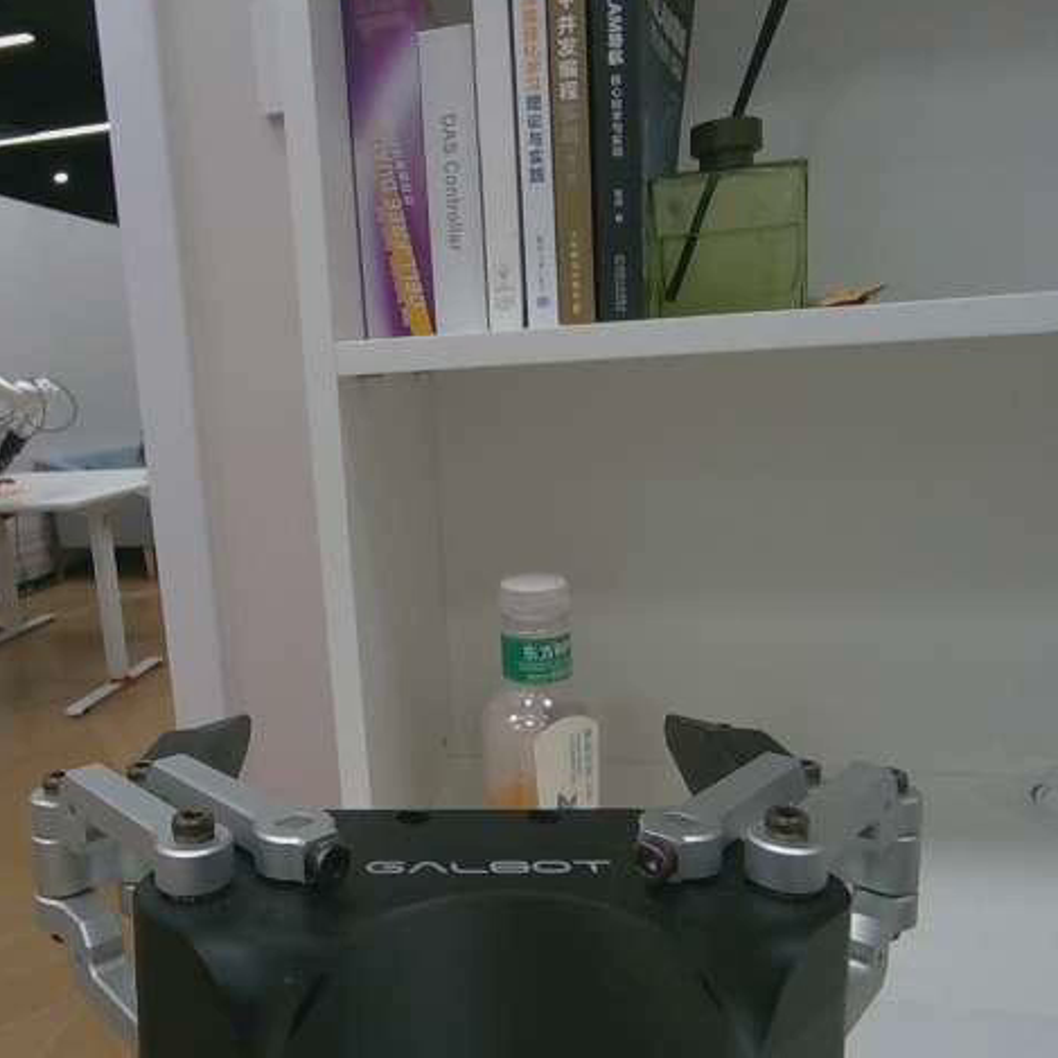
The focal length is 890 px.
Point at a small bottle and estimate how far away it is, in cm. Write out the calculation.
Position in the image: (533, 695)
Edge pixels: (501, 688), (570, 697)
Span in pixels = √((570 - 501)² + (697 - 688)²) = 70 px
Physical span ≈ 4.1 cm
Depth = focal length × physical span / span in pixels = 890 × 4.1 / 70 = 52.1 cm
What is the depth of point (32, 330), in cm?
495.6
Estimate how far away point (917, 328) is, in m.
0.412
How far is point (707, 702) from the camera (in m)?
0.707
